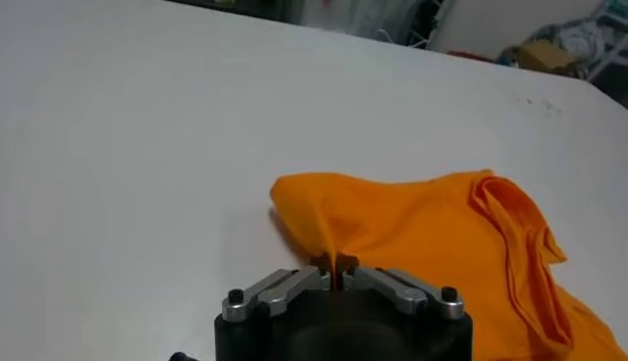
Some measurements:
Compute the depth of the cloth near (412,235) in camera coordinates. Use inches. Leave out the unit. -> 10.9
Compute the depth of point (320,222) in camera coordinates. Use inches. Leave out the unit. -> 10.1
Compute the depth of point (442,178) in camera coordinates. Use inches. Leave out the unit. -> 13.3
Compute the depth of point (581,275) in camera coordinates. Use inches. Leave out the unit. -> 12.9
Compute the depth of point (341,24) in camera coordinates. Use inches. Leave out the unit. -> 57.0
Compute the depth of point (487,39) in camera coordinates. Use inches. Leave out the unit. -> 82.1
